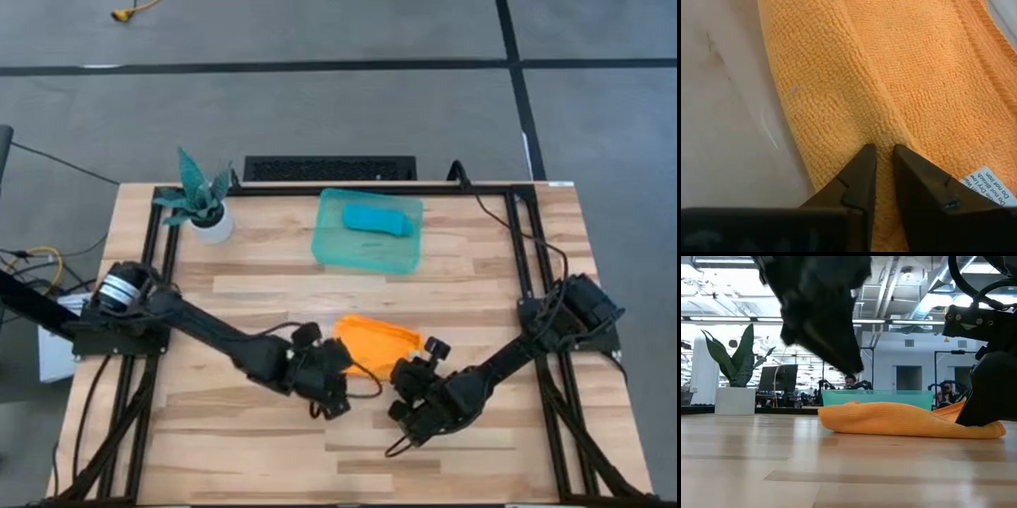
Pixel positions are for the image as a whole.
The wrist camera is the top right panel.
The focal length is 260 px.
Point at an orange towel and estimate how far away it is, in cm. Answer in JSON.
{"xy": [882, 136], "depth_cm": 10.4}
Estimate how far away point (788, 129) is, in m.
0.11
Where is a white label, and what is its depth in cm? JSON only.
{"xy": [991, 187], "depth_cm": 11.8}
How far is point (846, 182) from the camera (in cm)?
7.1
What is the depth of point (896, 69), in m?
0.13
